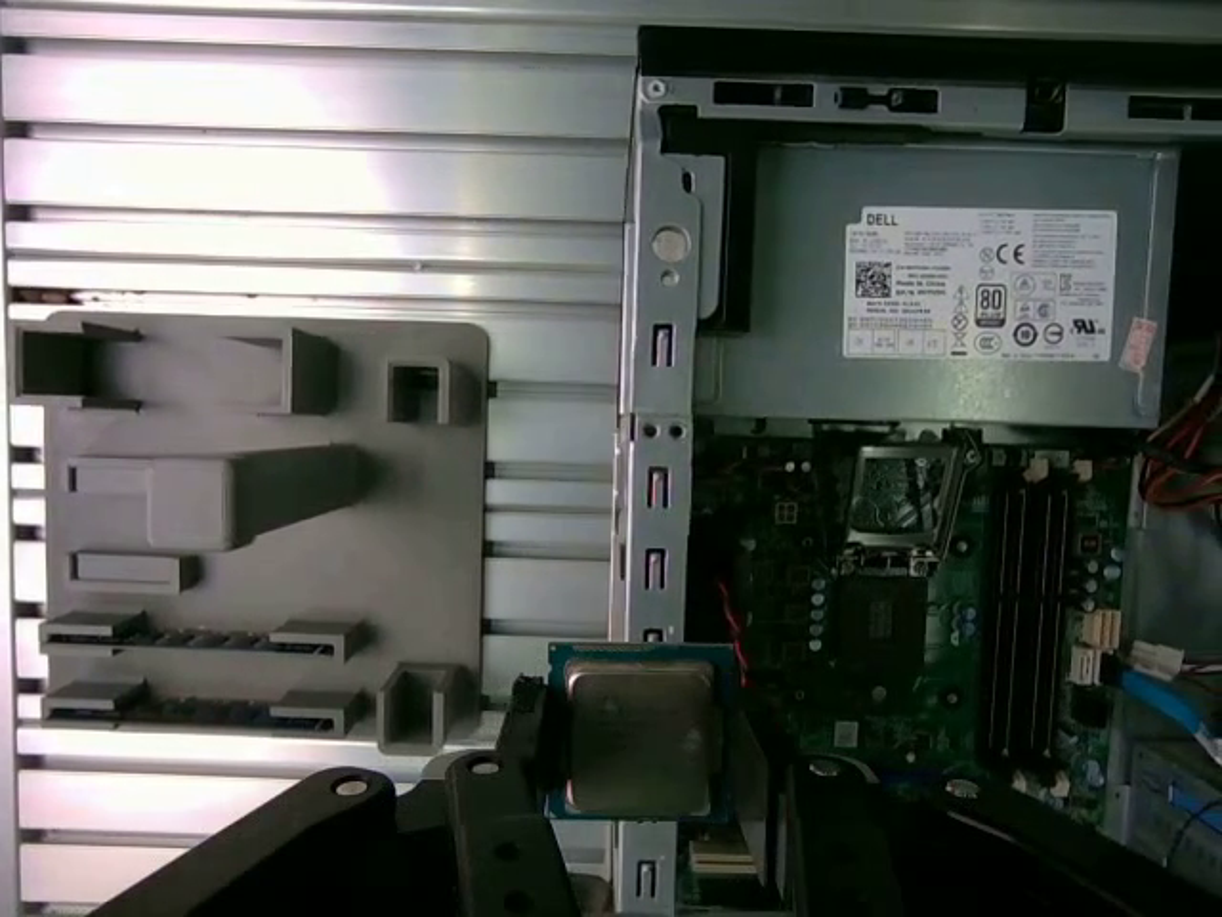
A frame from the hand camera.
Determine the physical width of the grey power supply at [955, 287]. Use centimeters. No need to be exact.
Somewhere near 8 centimeters.

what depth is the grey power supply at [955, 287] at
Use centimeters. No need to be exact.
Its depth is about 21 centimeters.

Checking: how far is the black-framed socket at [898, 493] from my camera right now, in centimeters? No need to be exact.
Approximately 35 centimeters.

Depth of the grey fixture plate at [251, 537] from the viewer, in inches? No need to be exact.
Depth: 10 inches.

